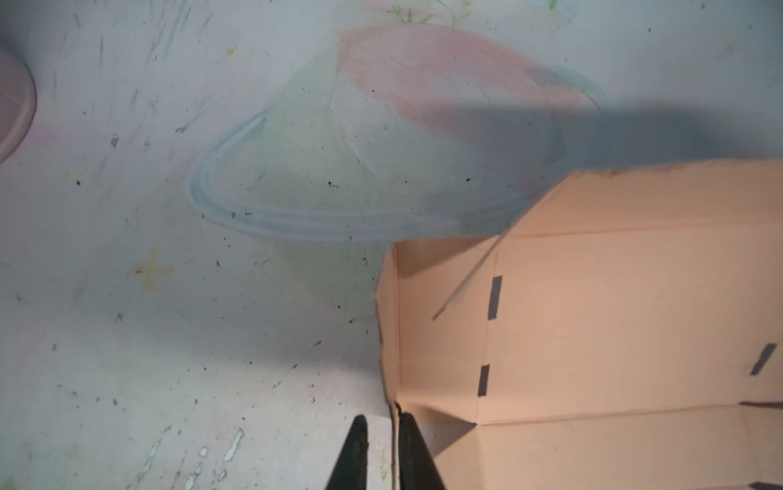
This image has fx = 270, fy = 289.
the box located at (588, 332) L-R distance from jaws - 11.0 centimeters right
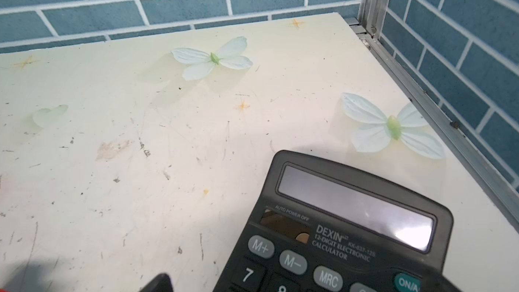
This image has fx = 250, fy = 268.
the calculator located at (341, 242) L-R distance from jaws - 3.2 centimeters right
